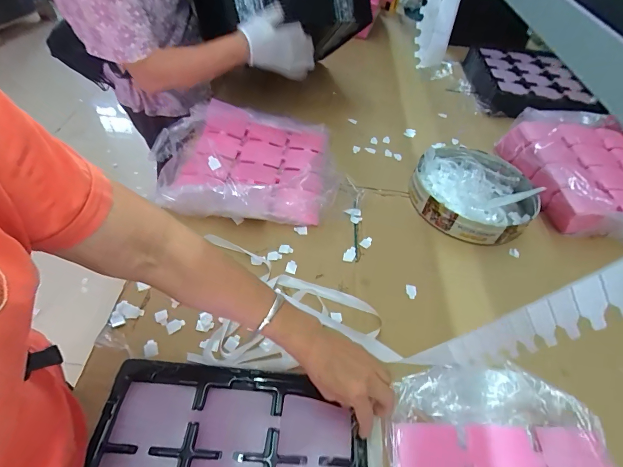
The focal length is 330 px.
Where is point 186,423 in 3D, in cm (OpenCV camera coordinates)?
(-16.0, 24.5, 43.0)

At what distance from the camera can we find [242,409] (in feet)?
1.455

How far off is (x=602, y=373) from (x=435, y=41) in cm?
62.5

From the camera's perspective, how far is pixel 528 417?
0.489m

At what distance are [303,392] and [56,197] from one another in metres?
0.377

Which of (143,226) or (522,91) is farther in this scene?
(522,91)

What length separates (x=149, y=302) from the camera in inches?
21.31

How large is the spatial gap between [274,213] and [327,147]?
0.279 meters

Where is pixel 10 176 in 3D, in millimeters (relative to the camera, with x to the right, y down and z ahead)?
(-187, -35, 207)

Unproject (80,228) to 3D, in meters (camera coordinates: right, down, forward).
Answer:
(-0.175, -0.004, 0.254)

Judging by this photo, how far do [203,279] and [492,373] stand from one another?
17.34 inches

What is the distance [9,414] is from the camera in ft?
0.707

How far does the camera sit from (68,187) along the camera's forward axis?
0.241m

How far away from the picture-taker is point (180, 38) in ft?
3.014

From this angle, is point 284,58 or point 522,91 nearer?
point 284,58

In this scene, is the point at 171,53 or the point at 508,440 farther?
the point at 171,53

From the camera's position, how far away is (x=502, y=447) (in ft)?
1.488

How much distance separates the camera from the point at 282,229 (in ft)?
2.190

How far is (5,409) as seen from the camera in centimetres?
21.0

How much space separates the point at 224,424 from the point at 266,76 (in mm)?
1023

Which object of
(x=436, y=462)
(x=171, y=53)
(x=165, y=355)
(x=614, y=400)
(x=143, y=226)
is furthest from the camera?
(x=171, y=53)

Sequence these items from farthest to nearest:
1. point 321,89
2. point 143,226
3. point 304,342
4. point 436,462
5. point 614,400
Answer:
point 321,89
point 614,400
point 436,462
point 304,342
point 143,226

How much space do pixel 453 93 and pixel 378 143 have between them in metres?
0.470
